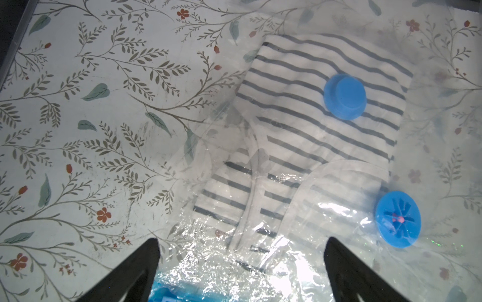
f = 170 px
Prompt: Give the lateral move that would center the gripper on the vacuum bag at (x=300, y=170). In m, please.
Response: 0.069 m to the right.

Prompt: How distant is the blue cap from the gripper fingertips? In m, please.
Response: 0.196 m.

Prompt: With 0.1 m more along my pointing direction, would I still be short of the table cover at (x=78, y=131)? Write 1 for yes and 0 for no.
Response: 1

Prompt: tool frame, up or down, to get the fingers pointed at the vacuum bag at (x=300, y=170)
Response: Down.

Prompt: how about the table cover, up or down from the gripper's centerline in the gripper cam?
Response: Up.

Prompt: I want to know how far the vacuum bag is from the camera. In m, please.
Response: 0.197 m.

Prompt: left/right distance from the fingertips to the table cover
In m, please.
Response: 0.191 m to the left.

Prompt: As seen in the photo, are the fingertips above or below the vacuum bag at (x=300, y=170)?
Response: Below.

